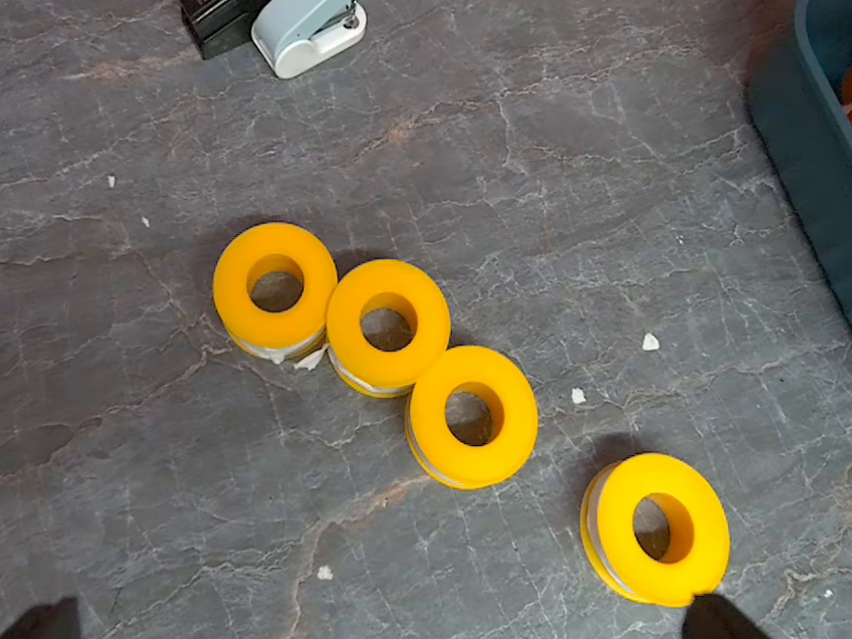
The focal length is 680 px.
Question: What's the grasp width for the yellow roll at pixel (467,465)?
Answer: 6.0 centimetres

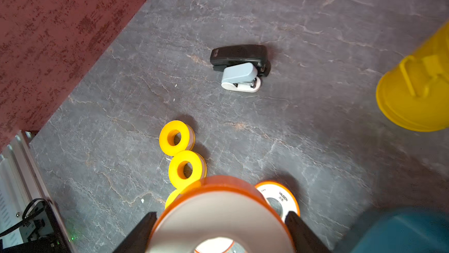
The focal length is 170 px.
Question: What's the grasp width for the stapler at pixel (241,79)?
Answer: 6.4 centimetres

